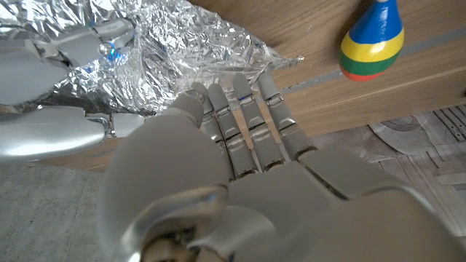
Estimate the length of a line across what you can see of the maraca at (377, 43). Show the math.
True size ≈ 5.4 cm
Edge pixels: (354, 24), (395, 59)
Size in the image = √((395 − 354)² + (59 − 24)²) = 54 px
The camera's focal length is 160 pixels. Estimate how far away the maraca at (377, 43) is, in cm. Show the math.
Depth = focal length × true size / size in the image = 160 × 5.4 / 54 = 16.0 cm
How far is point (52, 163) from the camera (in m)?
0.595
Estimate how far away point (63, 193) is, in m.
0.639
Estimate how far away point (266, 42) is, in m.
0.206
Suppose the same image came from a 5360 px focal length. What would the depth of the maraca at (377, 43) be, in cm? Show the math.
Depth = focal length × true size / size in the image = 5360 × 5.4 / 54 = 536.0 cm
